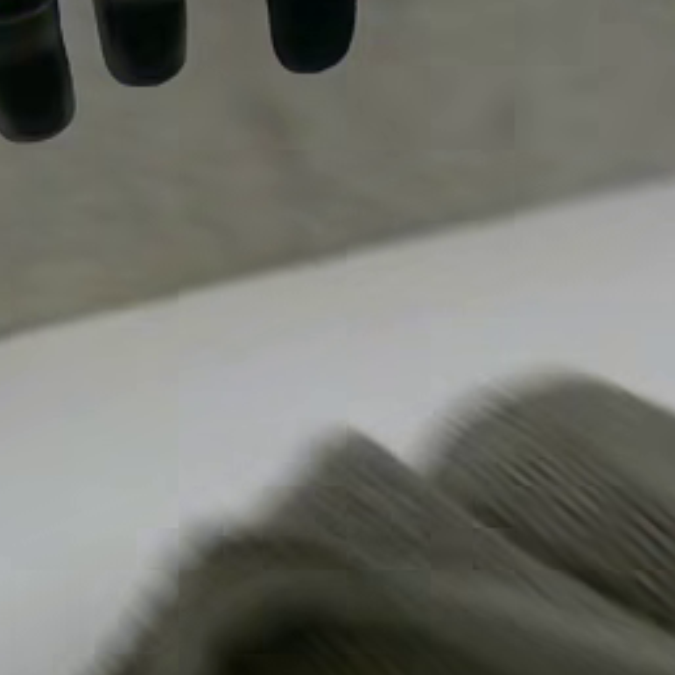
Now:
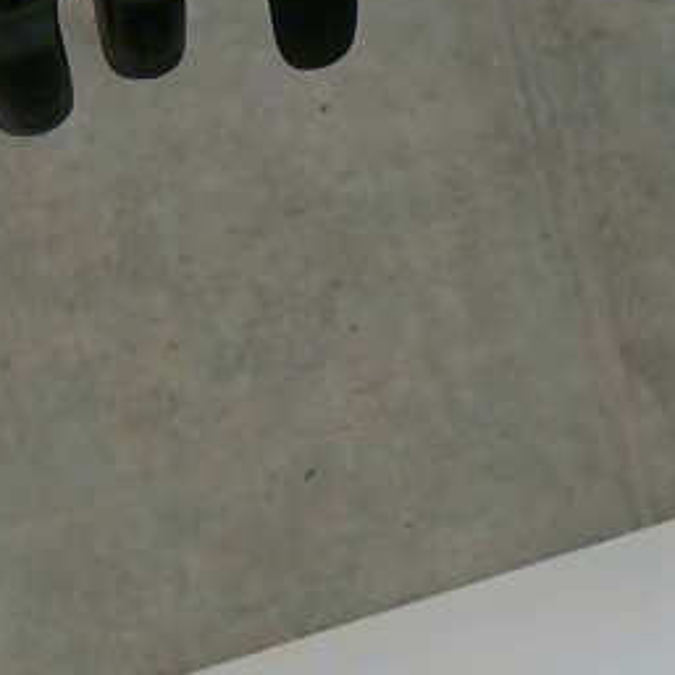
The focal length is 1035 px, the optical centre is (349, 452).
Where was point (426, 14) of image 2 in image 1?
out of view
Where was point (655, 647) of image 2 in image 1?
[207, 403]
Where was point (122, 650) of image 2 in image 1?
out of view
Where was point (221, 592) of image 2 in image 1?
out of view
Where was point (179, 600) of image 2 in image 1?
out of view
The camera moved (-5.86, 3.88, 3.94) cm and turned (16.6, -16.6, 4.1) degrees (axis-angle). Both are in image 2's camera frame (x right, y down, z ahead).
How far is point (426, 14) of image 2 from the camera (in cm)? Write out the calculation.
Same point in image 1: out of view, so can't triangulate
Depth ≈ 63.9 cm
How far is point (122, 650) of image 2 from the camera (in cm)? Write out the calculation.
Same point in image 1: out of view, so can't triangulate
Depth ≈ 65.1 cm
